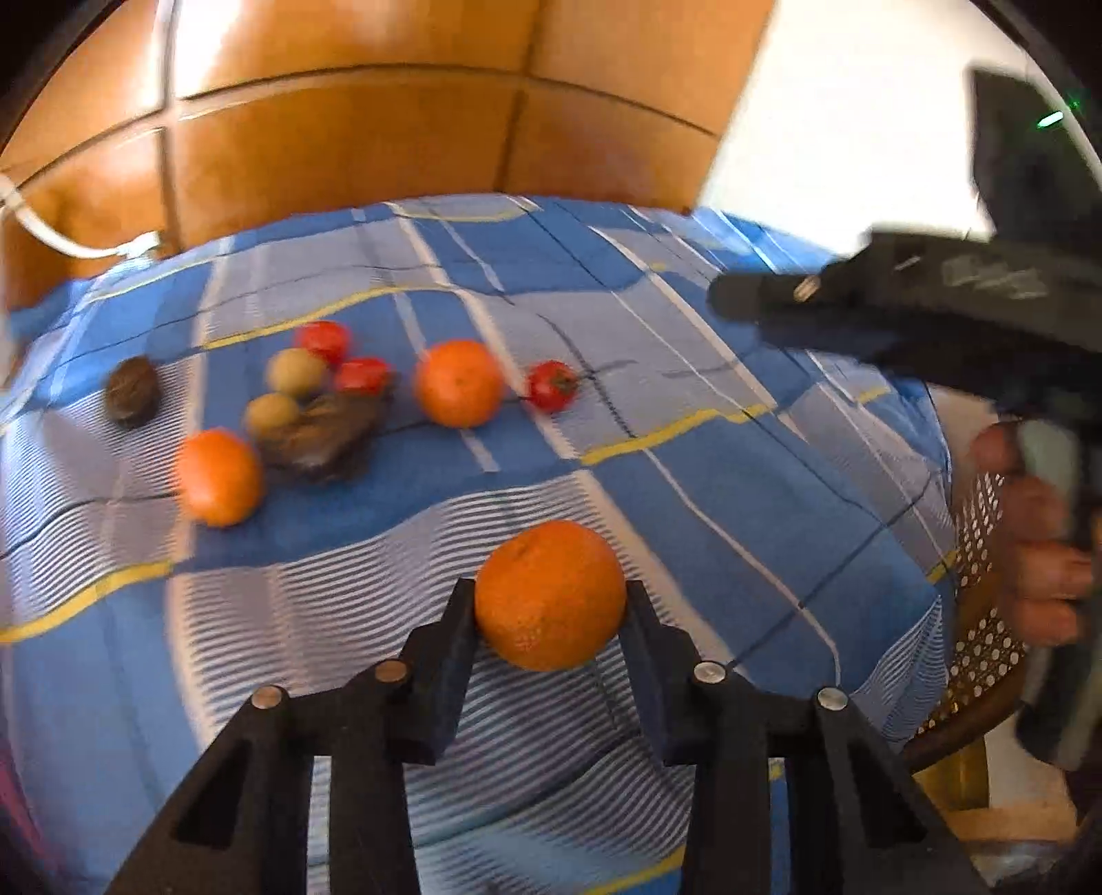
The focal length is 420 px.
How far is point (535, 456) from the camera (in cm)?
18.3
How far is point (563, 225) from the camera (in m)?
0.357
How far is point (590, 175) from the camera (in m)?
0.465
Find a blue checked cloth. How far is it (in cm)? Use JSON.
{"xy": [771, 489], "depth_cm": 19.2}
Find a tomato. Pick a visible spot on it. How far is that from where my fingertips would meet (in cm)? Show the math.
Where the fingertips would meet: pixel (546, 590), depth: about 13.1 cm
Tomato: pixel (552, 383), depth: about 19.1 cm
Ahead = object depth - fingertip depth = 19.1 - 13.1 = 6.0 cm
Right of the fingertips: about 0.3 cm
Down from the fingertips: about -7.9 cm
Total distance = sqrt(ahead^2 + right^2 + down^2) = sqrt(6.0^2 + 0.3^2 + (-7.9)^2) = 9.9 cm
